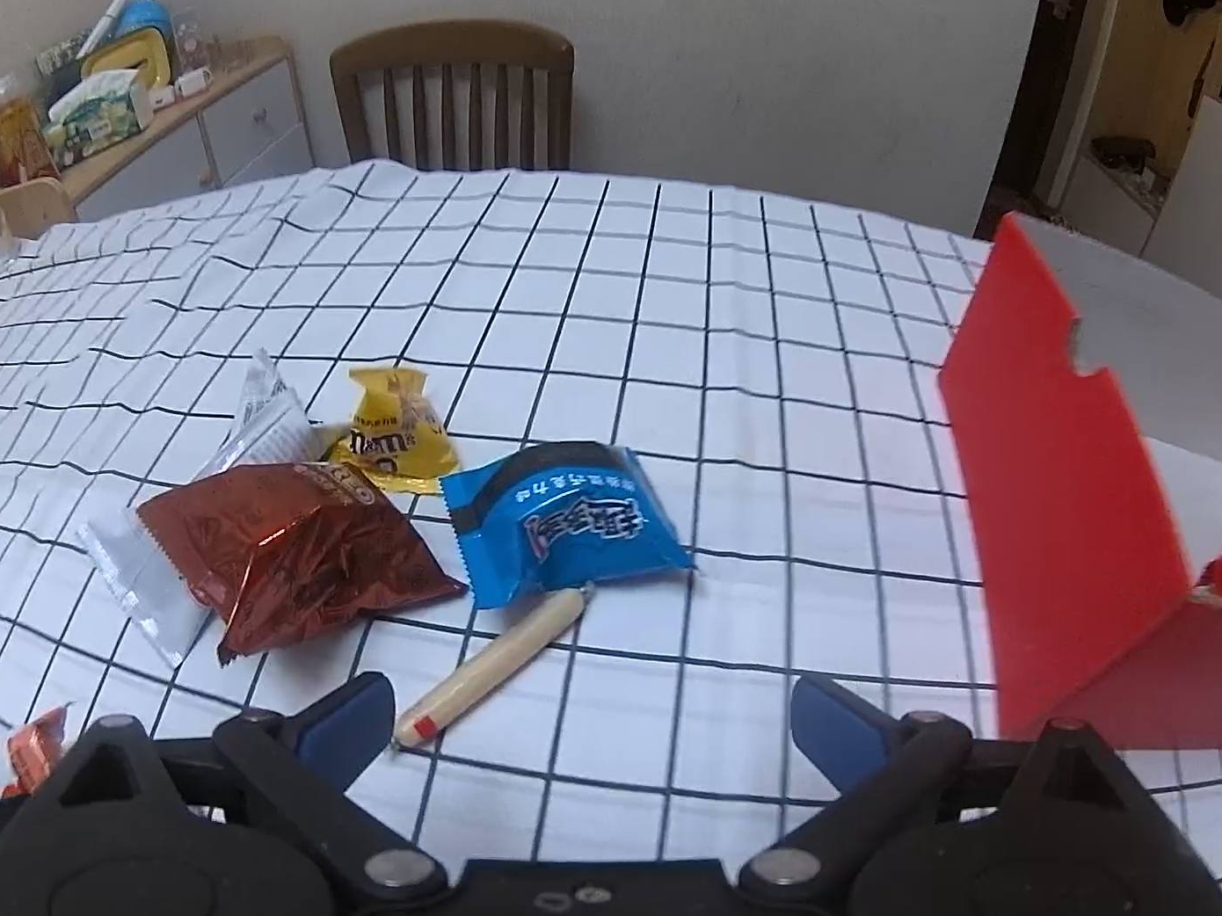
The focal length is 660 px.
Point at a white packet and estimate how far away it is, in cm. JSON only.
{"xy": [144, 588], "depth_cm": 21.3}
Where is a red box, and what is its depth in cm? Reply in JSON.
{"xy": [1058, 491], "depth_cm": 18.5}
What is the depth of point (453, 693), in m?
0.204
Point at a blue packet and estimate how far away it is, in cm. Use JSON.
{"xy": [566, 522], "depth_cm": 21.6}
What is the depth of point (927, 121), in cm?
86.9
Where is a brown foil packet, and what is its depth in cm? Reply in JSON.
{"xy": [302, 553], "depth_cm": 18.9}
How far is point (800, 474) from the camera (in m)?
0.272
